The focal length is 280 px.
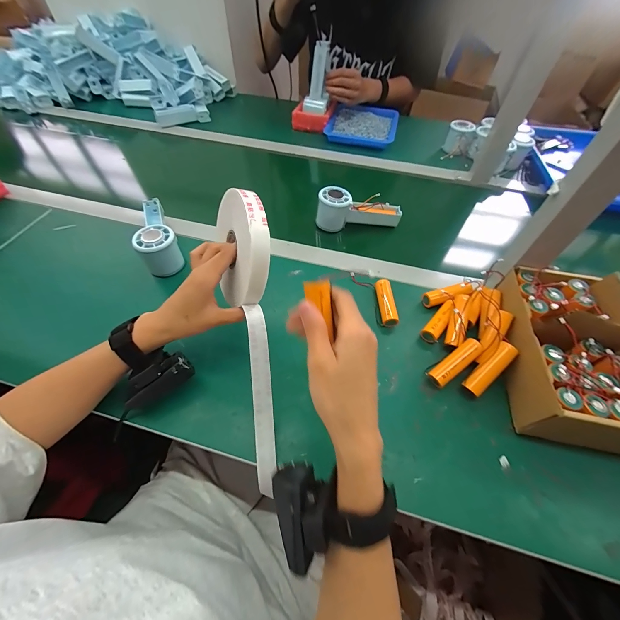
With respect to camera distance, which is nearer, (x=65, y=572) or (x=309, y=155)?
(x=65, y=572)

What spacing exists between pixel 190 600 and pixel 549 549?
1.013 ft

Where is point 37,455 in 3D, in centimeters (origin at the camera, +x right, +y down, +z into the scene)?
(-27.5, 14.7, 28.5)

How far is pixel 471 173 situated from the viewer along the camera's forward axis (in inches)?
25.07

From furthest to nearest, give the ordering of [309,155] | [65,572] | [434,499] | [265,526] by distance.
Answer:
[309,155] → [265,526] → [434,499] → [65,572]

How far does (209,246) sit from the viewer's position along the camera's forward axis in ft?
1.049

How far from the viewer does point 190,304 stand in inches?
11.49

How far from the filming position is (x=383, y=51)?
880 millimetres

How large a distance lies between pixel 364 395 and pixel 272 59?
3.306ft

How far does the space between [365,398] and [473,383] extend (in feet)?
0.674

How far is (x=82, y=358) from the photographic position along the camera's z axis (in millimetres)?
296

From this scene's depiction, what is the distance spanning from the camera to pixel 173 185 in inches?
44.83

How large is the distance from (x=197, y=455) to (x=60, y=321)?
347mm

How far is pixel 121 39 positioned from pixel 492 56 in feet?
6.435

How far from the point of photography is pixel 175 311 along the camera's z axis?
0.292 metres

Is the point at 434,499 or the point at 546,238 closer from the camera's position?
the point at 434,499

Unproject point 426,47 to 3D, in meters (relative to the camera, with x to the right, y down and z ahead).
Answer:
(0.367, -0.829, 0.889)

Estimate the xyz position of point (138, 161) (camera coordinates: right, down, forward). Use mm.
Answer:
(-631, -549, 1038)

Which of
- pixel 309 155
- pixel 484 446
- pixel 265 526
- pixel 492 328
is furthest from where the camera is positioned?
pixel 309 155

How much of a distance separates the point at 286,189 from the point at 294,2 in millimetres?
474

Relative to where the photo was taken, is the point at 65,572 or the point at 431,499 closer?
the point at 65,572

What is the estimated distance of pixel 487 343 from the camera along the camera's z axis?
34.6 centimetres

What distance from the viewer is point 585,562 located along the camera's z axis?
25.4cm
